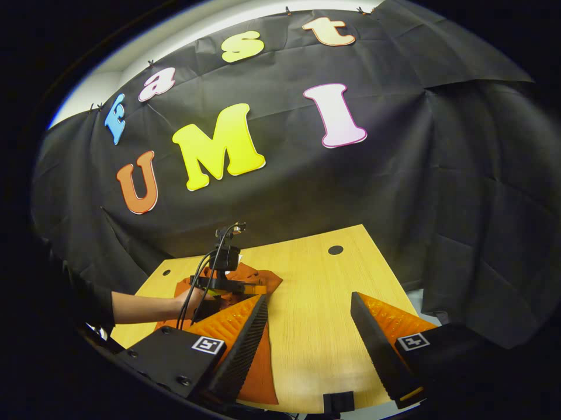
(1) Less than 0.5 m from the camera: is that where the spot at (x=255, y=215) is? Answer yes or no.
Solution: no
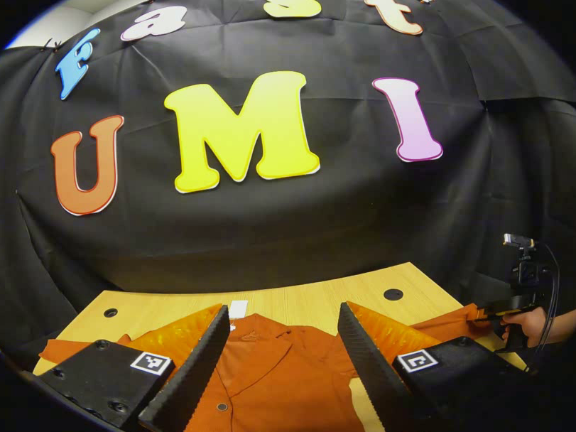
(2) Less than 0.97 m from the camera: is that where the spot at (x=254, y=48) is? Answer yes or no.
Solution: yes
